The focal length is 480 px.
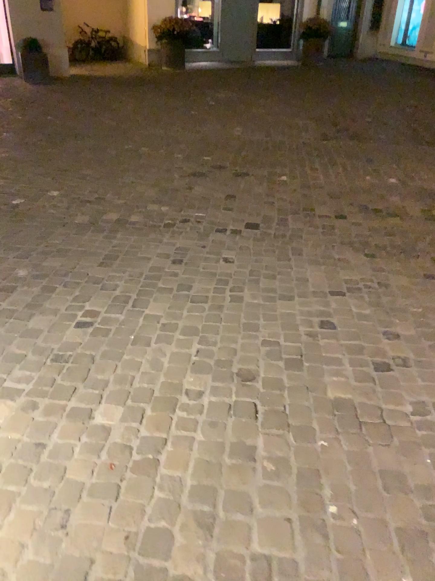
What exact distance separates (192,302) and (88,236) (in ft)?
3.77

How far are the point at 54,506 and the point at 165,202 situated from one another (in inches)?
112

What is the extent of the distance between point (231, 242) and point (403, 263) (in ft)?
3.75

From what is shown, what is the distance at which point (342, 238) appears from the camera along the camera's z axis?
3.46 metres

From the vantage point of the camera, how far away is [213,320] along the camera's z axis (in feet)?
8.06

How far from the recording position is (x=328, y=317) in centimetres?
250

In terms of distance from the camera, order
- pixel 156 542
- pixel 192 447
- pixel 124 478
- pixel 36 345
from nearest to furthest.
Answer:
1. pixel 156 542
2. pixel 124 478
3. pixel 192 447
4. pixel 36 345

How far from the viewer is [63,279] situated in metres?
2.78

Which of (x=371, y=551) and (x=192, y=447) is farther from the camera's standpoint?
(x=192, y=447)

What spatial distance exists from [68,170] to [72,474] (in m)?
3.58

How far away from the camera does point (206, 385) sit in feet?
6.59

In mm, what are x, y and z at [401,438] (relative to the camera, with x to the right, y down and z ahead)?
(682, 568, 1782)

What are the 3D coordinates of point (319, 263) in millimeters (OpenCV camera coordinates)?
(660, -134, 3094)

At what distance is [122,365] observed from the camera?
2.11 metres

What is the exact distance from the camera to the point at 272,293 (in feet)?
8.94

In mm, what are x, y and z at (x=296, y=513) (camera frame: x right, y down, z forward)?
(249, 709, 1496)

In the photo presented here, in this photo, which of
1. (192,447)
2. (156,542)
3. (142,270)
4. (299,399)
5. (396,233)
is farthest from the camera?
(396,233)

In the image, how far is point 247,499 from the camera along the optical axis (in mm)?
1527

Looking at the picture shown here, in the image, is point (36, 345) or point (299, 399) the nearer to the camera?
point (299, 399)

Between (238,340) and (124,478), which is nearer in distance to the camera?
(124,478)

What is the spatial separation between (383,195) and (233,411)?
118 inches

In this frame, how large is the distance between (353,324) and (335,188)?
2197mm

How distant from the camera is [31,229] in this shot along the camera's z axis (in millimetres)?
3439
